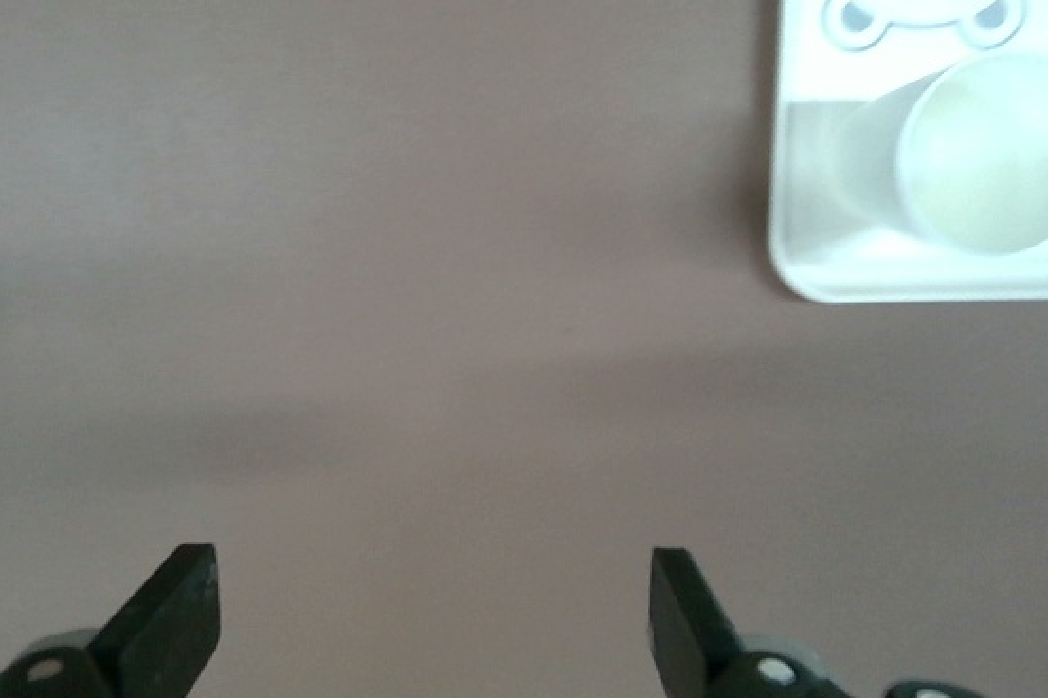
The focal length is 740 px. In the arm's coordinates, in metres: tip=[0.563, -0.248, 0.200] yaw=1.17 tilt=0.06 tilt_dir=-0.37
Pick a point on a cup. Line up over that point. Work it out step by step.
Cup: at (959, 160)
Going straight down, the gripper lands at: (458, 373)
Gap right in the picture: about 0.239 m
Gap up in the picture: about 0.100 m
Picture right, in the arm's axes = (cos(yaw), sin(yaw)) = (cos(1.17), sin(1.17)) = (0.390, 0.921)
Picture up, in the arm's axes = (-sin(yaw), cos(yaw)) = (-0.921, 0.390)
Move = gap right * picture right + gap up * picture up = 0.239 * (0.390, 0.921) + 0.100 * (-0.921, 0.390) = (0.001, 0.259) m
Target = tip + move = (0.563, -0.248) + (0.001, 0.259) = (0.564, 0.011) m
Distance to move = sqrt(0.001^2 + 0.259^2) = 0.259 m
Lined up before the move (within 0.02 m)? 0.259 >= 0.02, so no
